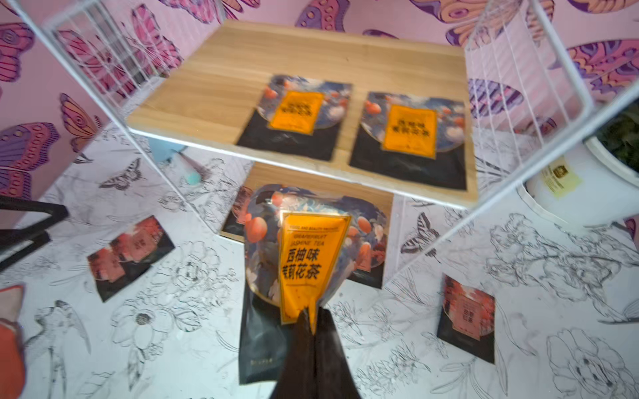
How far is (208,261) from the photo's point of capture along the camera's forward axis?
385 mm

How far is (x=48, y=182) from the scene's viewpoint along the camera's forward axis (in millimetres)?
515

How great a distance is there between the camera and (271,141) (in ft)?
0.587

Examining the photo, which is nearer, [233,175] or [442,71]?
[442,71]

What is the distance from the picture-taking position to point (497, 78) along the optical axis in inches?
18.73

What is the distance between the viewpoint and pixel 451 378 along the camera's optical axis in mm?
306

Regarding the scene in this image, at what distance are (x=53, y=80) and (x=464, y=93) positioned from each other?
2.593 ft

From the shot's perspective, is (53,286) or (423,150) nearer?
(423,150)

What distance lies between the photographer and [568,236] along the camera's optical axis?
40.1 centimetres

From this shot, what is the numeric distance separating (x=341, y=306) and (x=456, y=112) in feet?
0.953

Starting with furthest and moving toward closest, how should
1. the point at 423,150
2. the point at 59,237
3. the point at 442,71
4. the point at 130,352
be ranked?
the point at 59,237 → the point at 130,352 → the point at 442,71 → the point at 423,150

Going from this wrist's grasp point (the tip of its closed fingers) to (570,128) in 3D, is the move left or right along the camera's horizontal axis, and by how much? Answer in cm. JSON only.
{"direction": "right", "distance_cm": 13.1}

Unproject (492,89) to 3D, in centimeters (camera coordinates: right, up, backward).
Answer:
(39.4, 21.8, -49.4)

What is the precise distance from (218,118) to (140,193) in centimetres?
37.4

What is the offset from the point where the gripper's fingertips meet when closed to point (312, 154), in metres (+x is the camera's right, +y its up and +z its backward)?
(-0.002, 0.080, -0.075)

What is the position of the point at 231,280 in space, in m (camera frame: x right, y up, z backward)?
(-0.137, -0.131, -0.371)

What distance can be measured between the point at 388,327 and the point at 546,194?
1.194ft

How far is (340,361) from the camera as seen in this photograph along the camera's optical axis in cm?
6.7

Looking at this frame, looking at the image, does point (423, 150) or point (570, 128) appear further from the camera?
point (423, 150)

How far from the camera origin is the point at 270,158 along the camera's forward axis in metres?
0.175

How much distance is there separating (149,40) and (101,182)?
1.235 feet

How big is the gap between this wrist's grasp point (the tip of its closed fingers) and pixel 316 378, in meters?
0.029

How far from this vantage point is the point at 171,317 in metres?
0.345

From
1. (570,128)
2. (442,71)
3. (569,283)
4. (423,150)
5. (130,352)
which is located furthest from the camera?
(569,283)

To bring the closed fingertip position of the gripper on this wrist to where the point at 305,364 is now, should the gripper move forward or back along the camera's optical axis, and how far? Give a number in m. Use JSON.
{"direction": "back", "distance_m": 0.029}

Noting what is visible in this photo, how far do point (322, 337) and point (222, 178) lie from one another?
1.456 ft

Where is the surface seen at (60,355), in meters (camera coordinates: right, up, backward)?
(-0.365, -0.215, -0.322)
